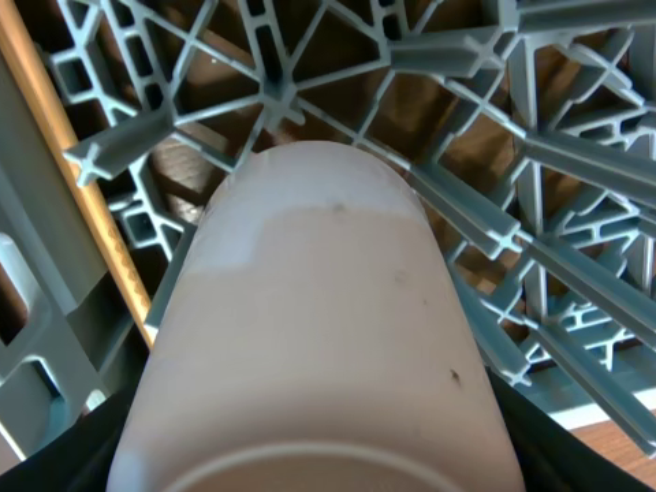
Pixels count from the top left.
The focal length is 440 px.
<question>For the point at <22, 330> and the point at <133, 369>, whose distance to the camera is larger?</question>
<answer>The point at <133, 369></answer>
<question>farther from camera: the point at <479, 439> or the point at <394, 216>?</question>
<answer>The point at <394, 216></answer>
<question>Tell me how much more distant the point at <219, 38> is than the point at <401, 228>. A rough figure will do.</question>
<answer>3 in</answer>
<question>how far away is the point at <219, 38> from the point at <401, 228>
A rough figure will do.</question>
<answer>5 in</answer>
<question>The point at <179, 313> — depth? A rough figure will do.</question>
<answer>3 in</answer>
